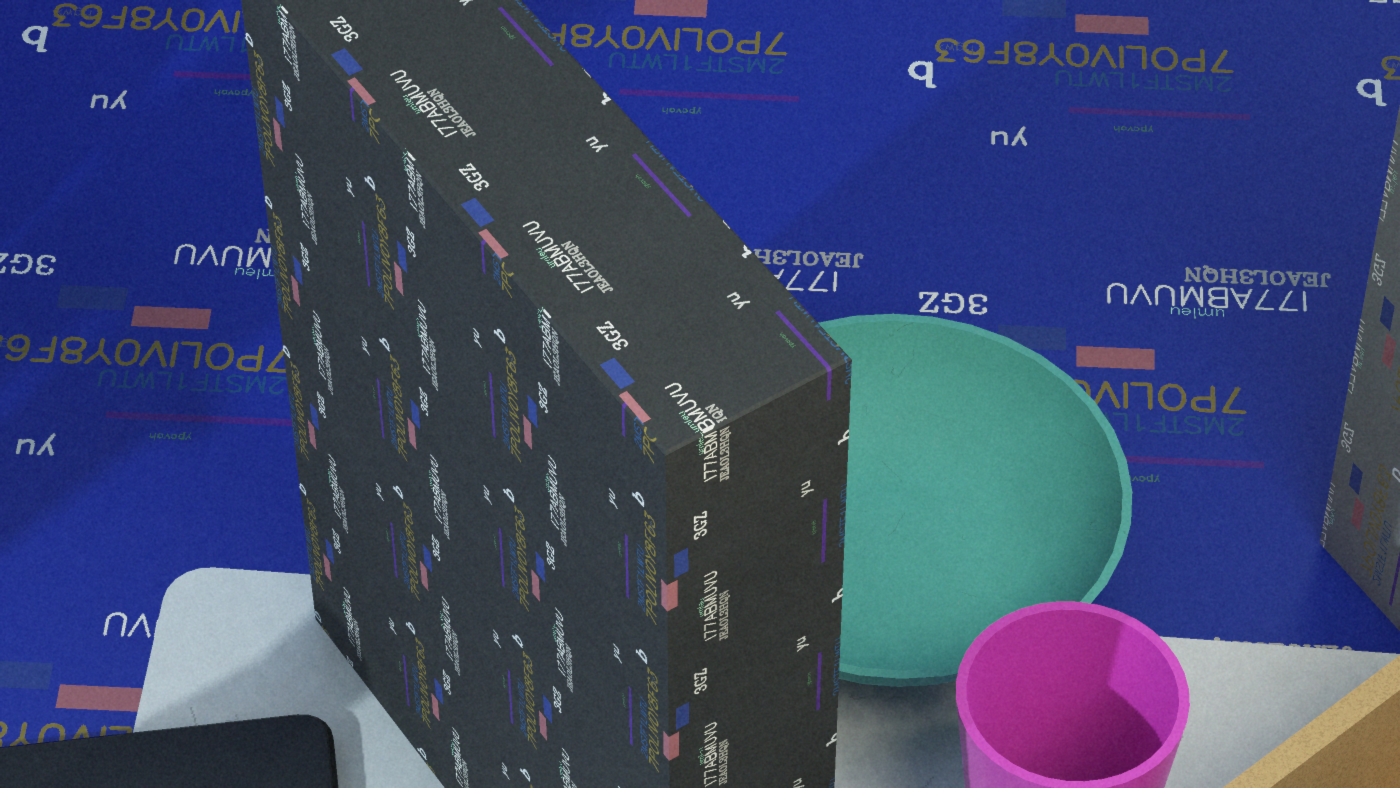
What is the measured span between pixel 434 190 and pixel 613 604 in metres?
0.114

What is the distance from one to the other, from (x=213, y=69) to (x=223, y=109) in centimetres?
2.0

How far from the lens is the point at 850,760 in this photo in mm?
1244

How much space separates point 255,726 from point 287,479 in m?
0.104

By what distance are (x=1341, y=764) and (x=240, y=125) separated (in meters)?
0.467

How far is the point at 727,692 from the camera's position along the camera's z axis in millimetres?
1042

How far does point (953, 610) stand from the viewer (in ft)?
4.186

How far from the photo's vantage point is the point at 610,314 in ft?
3.222

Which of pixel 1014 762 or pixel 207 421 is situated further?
pixel 207 421

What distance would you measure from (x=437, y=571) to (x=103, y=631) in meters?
0.173

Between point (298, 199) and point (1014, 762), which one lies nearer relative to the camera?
point (298, 199)

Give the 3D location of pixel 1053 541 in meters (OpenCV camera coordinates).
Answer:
(0.111, 0.046, 1.284)

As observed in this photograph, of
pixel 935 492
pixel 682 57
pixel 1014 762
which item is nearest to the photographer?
pixel 1014 762

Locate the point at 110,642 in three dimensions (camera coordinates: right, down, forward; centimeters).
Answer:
(-18.3, 7.7, 127.4)

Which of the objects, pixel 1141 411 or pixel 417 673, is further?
pixel 1141 411

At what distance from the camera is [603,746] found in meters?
1.088

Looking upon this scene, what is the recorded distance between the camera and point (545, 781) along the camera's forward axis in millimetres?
1146

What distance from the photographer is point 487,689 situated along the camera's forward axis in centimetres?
115.5

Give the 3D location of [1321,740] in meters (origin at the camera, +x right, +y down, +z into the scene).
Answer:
(0.175, 0.098, 1.156)

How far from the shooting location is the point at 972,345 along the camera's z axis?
130.7cm

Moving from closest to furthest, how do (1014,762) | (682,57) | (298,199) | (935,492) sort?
(298,199), (1014,762), (935,492), (682,57)

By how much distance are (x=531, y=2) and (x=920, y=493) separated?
10.36 inches

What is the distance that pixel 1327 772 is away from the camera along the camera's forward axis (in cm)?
116.9
